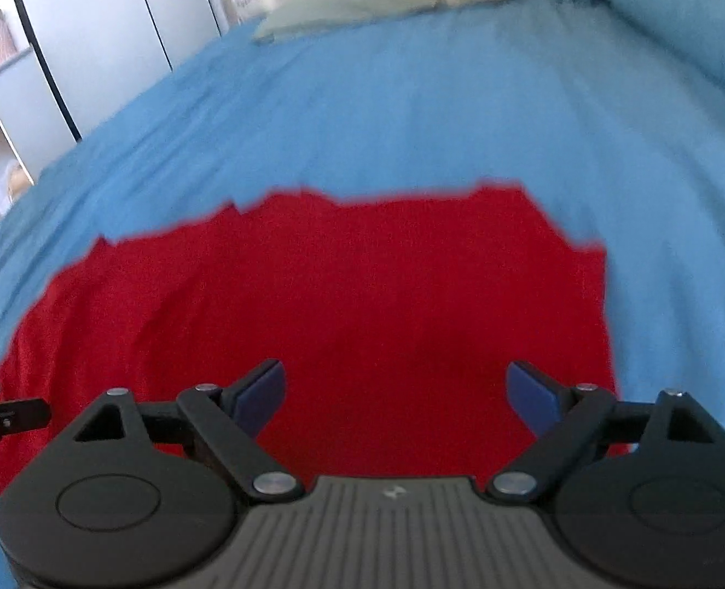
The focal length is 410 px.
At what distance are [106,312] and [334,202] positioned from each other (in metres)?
0.190

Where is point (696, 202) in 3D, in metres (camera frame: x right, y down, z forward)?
(0.235, -0.063, 0.212)

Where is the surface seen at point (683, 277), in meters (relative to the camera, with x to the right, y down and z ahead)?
(0.183, -0.008, 0.181)

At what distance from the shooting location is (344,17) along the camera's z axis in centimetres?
79.9

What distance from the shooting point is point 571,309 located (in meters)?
0.180

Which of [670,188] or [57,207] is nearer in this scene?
[670,188]

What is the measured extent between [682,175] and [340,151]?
0.300 meters

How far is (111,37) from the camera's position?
2.945ft

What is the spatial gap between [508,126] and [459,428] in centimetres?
28.5

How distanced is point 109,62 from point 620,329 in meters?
1.385

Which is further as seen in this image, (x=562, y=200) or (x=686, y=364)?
(x=562, y=200)

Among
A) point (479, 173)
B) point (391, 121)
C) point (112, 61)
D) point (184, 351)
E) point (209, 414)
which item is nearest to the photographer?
point (209, 414)

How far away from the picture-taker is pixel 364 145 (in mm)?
362

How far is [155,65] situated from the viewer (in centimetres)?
111.3

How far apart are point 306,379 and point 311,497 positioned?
133mm

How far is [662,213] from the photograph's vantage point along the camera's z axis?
0.704 feet

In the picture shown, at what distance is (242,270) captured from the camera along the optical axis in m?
0.253

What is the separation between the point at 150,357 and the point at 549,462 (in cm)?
22.7

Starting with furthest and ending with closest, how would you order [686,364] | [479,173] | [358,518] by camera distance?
[479,173] → [686,364] → [358,518]

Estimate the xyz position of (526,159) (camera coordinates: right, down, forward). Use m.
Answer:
(0.127, -0.106, 0.289)

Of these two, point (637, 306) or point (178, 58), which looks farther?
point (178, 58)

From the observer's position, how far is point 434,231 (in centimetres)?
23.7

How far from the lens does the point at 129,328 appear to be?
0.244 metres
